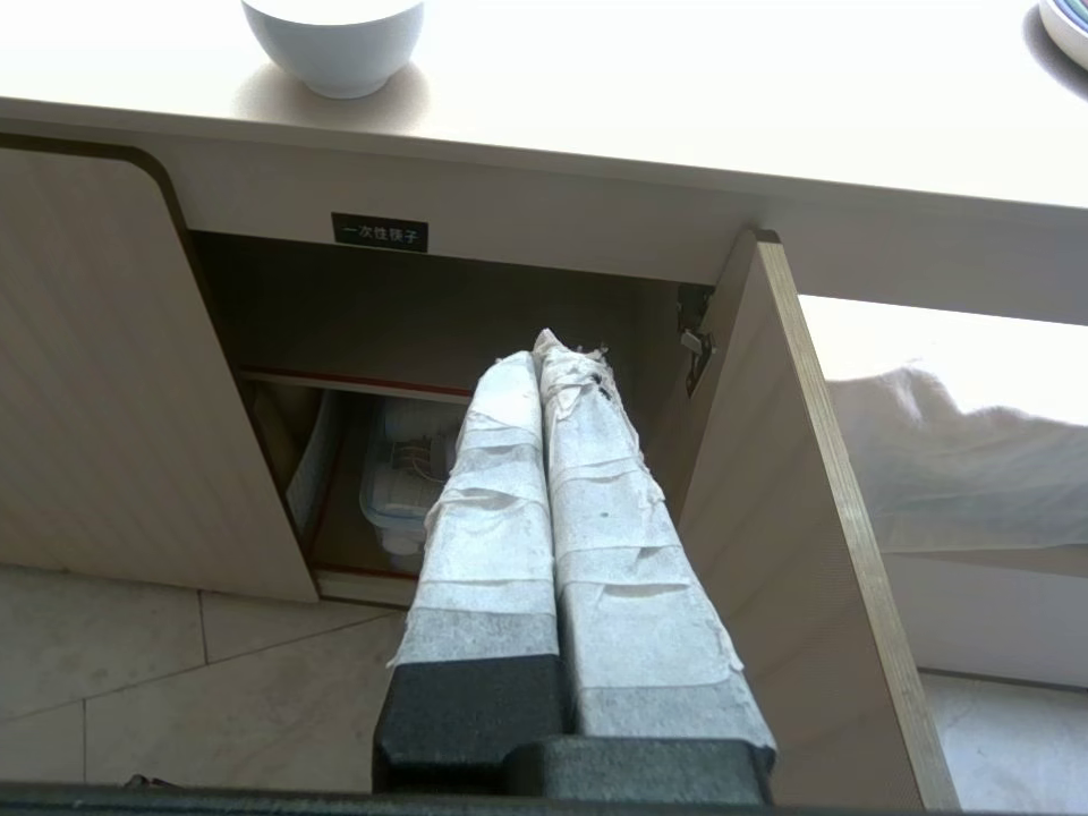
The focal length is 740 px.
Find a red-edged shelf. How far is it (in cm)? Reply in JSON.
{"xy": [351, 384], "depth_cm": 86.2}
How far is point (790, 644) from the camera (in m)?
0.390
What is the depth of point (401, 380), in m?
0.863
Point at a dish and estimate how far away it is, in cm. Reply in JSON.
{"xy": [334, 42], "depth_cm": 39.3}
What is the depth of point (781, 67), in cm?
48.8
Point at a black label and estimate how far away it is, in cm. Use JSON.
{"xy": [381, 231], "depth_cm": 51.2}
